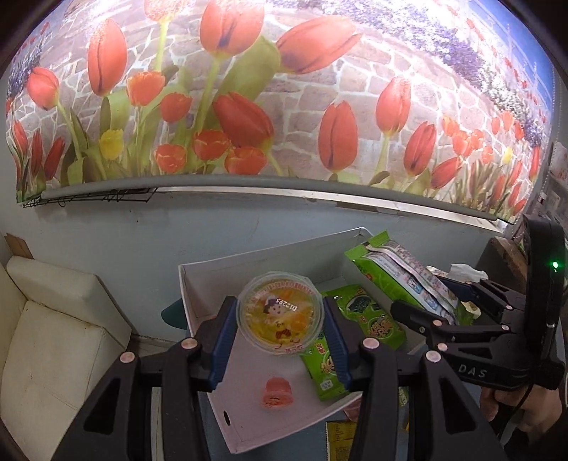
* **depth at the spot at (245, 79) (inches):** 8
* **camera depth of the spot at (211, 404) (inches):** 5
* **the spot at (168, 366) vs the spot at (448, 137) farther:** spot at (448, 137)
* **sensor-to-spot at (242, 358) distance (inches):** 10
* **the spot at (306, 69) distance from lens (inches):** 8
* **distance from the spot at (329, 106) to the spot at (245, 79) (inches):** 4
* **the spot at (242, 358) to the spot at (306, 69) straight line (inches):** 15
